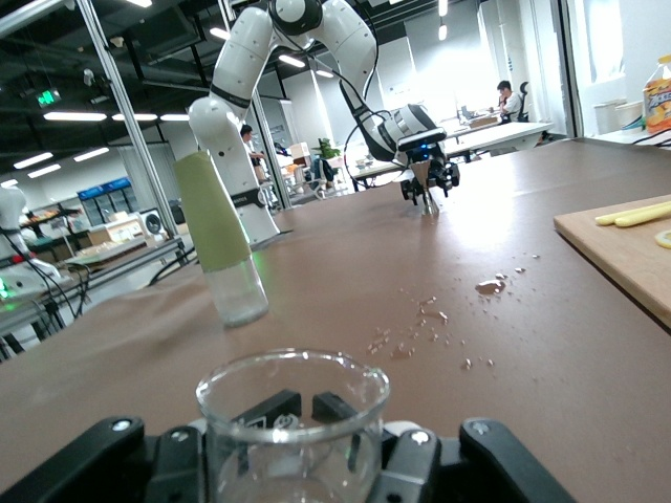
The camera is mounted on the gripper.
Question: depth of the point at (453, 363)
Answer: 33.6cm

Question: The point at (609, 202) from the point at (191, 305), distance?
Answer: 71.6cm

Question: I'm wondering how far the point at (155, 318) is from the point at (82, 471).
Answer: 65.5cm

